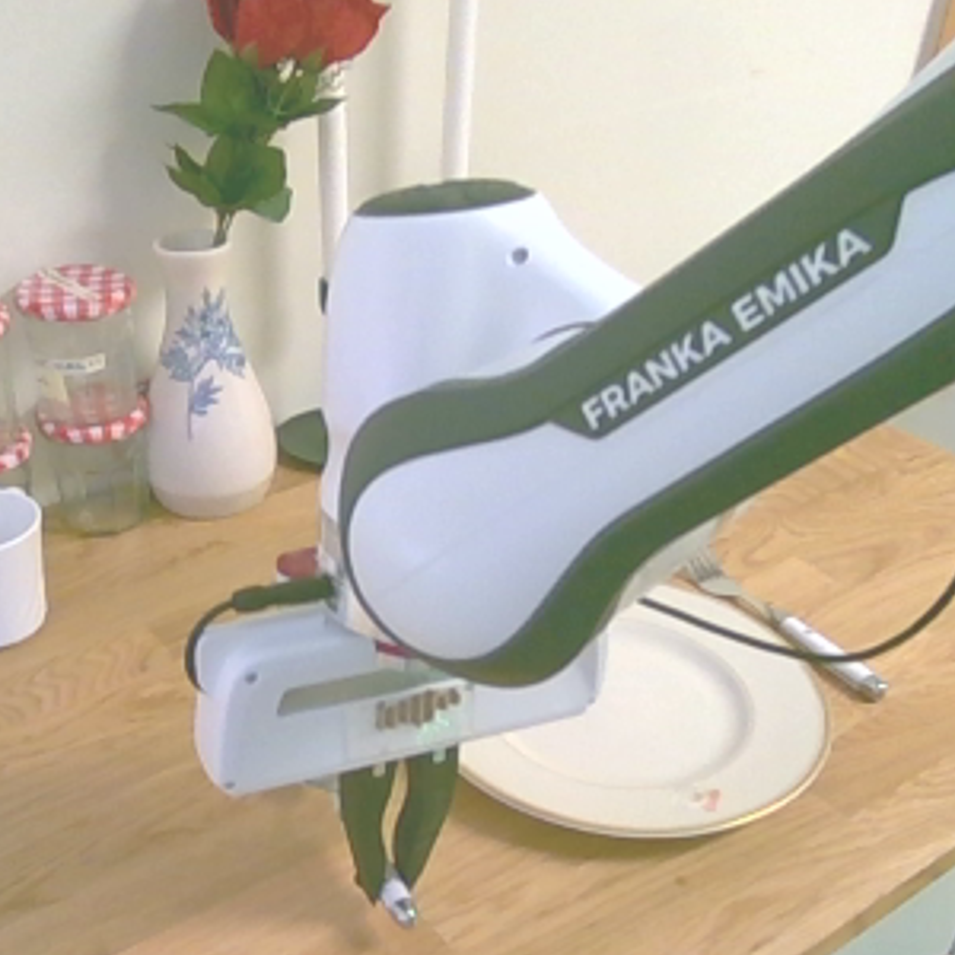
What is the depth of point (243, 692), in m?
0.532
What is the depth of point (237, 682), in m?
0.529
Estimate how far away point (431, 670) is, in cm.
56.8
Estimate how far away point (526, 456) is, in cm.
35.4
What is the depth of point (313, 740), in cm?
56.0
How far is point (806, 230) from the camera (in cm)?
29.8
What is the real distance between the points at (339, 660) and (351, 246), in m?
0.173
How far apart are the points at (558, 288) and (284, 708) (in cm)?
21.1
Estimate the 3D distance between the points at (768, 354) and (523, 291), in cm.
15.0
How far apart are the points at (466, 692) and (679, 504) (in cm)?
25.1
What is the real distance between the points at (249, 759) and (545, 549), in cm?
22.9
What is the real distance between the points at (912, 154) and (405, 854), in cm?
42.5
